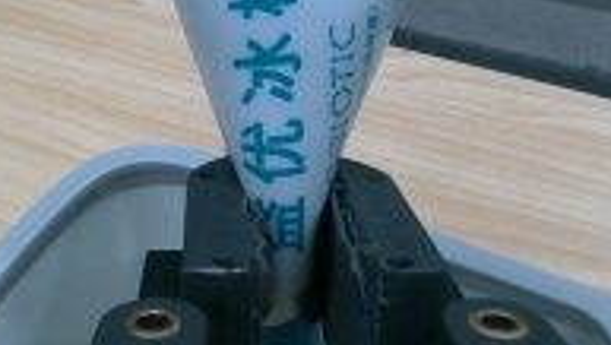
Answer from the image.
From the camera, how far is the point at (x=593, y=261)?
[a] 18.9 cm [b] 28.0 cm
b

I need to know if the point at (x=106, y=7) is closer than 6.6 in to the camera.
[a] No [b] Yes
a

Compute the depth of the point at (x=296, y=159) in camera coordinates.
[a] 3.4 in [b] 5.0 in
a

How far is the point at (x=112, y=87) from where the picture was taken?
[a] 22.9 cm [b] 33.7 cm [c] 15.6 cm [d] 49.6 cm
b

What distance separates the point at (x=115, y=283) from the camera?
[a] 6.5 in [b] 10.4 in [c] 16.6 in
a

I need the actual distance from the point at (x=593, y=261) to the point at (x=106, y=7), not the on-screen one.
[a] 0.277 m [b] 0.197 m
a

